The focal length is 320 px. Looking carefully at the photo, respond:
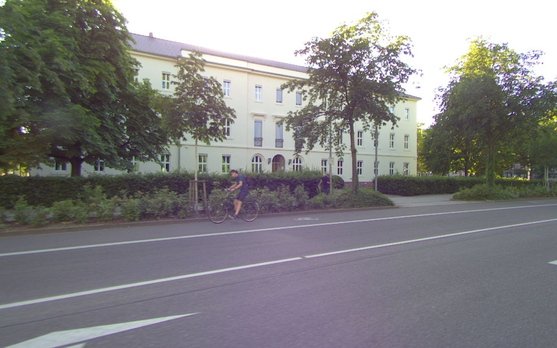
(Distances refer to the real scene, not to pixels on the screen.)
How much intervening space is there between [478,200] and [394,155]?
1122 inches

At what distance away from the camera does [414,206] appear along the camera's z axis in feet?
53.8

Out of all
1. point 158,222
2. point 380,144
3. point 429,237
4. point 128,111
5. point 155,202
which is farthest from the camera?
point 380,144

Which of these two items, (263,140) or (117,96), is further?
(263,140)

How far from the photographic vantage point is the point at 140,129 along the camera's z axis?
19979 millimetres

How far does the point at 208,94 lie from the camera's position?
12.5 metres

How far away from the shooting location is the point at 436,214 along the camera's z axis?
483 inches

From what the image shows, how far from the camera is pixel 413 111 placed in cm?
5027

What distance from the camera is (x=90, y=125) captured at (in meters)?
16.3

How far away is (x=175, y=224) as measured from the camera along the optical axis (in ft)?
32.6

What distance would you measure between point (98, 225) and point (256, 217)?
5033 mm

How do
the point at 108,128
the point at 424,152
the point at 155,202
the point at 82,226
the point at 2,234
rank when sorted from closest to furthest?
the point at 2,234 → the point at 82,226 → the point at 155,202 → the point at 108,128 → the point at 424,152

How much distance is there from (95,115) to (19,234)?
10594 mm

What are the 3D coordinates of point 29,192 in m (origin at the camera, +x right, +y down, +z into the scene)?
(-10.72, 0.78, 13.53)

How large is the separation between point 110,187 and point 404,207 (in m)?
14.2

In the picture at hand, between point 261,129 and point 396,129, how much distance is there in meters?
22.6

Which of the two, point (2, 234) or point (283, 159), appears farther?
point (283, 159)

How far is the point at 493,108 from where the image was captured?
21.7m

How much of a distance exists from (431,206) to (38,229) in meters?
16.1

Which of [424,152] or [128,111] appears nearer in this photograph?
[128,111]

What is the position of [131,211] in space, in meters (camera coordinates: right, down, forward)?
(-4.92, 1.21, 10.61)

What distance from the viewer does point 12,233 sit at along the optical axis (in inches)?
324

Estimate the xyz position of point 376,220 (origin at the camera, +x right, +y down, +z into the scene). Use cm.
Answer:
(313, 144, 1043)
